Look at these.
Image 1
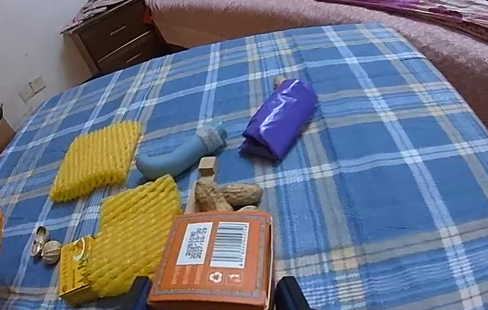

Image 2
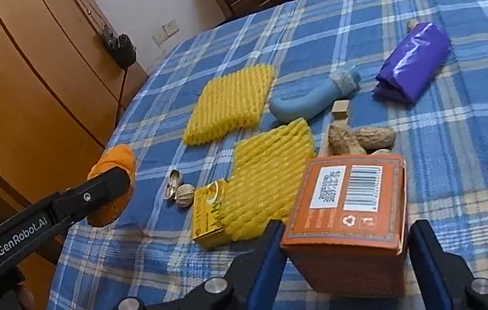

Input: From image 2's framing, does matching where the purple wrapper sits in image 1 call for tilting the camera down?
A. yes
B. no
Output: B
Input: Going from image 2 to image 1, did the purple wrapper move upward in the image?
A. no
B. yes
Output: A
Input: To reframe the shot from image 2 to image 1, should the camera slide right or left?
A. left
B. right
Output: B
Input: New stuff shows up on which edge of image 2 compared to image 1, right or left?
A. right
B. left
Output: B
